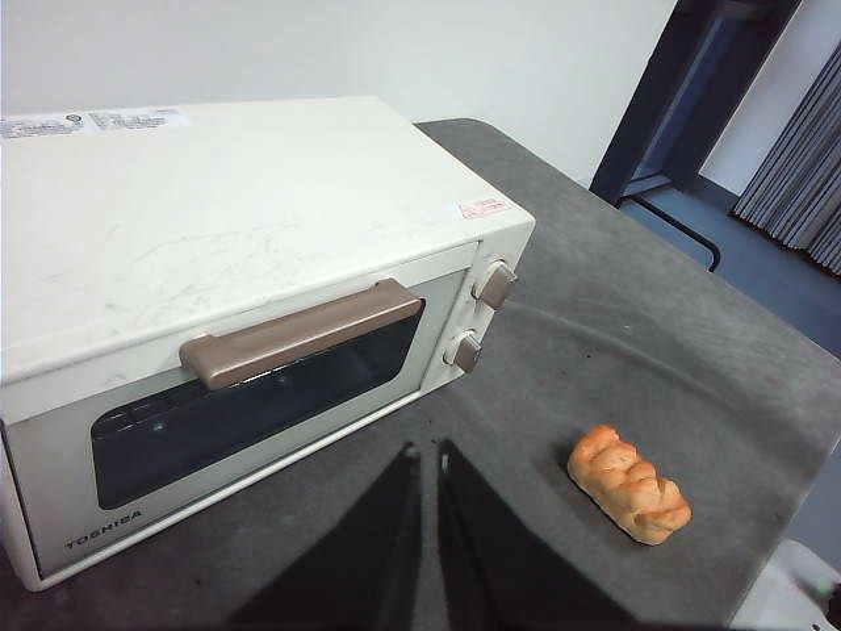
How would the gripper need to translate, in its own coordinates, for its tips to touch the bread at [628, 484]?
right 16.4 cm, down 23.5 cm and forward 31.4 cm
